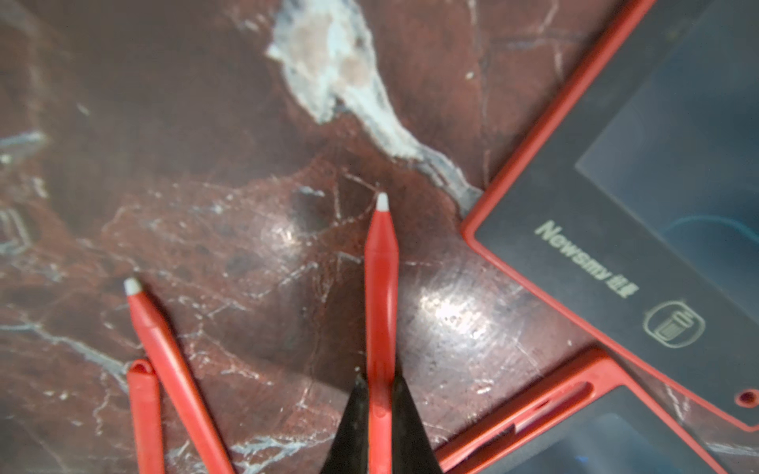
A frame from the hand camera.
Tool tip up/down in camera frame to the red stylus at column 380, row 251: Up
